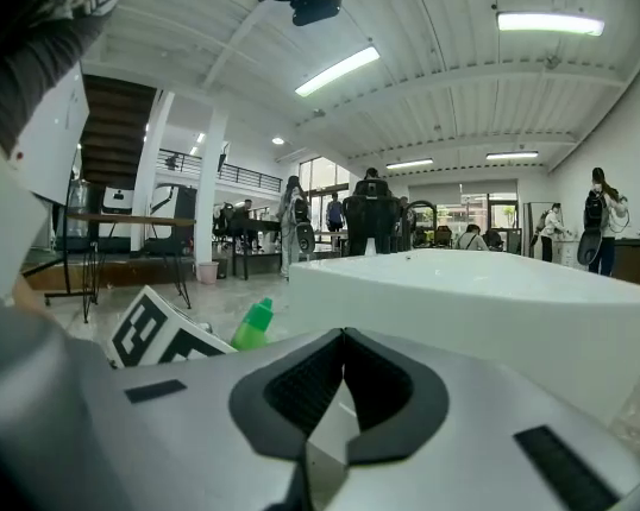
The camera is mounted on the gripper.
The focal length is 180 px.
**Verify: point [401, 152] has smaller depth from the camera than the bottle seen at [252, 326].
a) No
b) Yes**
a

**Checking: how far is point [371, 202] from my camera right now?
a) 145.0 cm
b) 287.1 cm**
a

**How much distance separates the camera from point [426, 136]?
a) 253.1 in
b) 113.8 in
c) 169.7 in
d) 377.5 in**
b

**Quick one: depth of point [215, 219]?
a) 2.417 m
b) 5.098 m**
b

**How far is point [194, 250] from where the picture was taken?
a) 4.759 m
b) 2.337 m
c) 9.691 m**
b

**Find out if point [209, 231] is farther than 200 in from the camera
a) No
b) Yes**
a

